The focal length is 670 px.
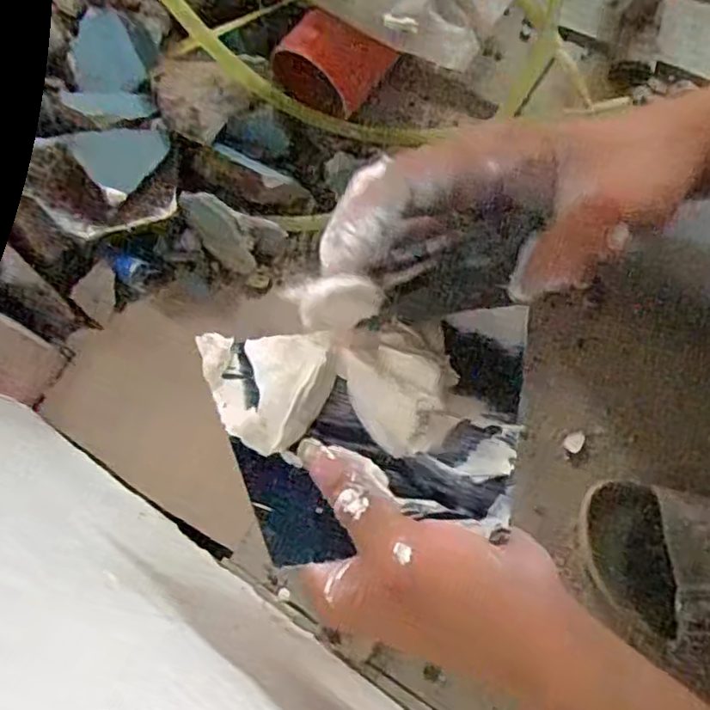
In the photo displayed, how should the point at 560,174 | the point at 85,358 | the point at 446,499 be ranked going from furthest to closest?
the point at 85,358 > the point at 446,499 > the point at 560,174

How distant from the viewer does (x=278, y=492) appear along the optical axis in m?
0.277

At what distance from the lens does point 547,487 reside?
50.7 centimetres

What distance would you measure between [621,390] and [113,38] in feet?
1.652

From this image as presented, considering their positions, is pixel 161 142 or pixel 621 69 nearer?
pixel 161 142

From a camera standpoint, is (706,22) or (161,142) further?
(706,22)

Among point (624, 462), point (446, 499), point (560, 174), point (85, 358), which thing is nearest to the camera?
point (560, 174)

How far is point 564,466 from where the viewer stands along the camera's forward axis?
0.508 m

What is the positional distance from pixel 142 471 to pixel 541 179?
1.318 feet

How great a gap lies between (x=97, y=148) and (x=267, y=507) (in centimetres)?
35.9

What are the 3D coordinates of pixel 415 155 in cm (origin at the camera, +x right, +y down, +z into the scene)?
(5.3, -17.4, 58.2)

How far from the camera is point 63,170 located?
0.526 metres

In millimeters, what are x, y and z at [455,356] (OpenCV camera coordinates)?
(43, 1, 288)

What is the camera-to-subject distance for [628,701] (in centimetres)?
23.7

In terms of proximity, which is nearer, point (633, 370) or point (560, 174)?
point (560, 174)

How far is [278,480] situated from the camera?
0.278m

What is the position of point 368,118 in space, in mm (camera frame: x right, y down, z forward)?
(11, -202, 571)

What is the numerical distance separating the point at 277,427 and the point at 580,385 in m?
0.316

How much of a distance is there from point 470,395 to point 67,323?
1.277ft

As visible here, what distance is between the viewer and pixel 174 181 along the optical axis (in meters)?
0.527

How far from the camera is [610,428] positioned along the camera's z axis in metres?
0.506

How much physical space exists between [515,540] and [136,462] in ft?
1.157

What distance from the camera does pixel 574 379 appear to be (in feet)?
1.686
